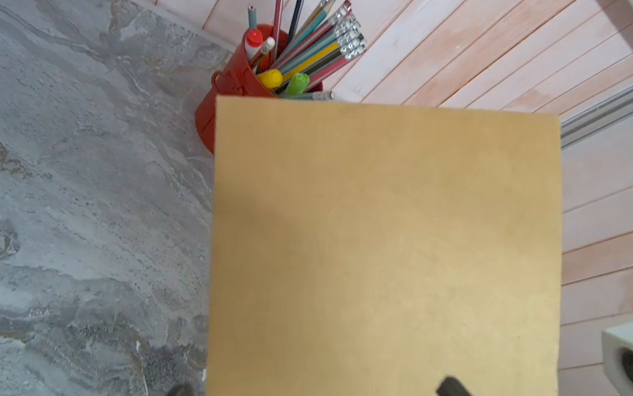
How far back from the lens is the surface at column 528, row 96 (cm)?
About 69.8 centimetres.

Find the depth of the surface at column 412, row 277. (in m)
Estimated at 0.176 metres.

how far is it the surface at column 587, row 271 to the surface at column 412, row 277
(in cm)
Roughly 72.2 centimetres.

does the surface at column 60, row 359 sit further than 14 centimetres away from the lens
Yes

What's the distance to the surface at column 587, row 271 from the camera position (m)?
The camera is 0.718 metres from the surface at column 587, row 271.

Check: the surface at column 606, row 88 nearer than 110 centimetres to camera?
Yes

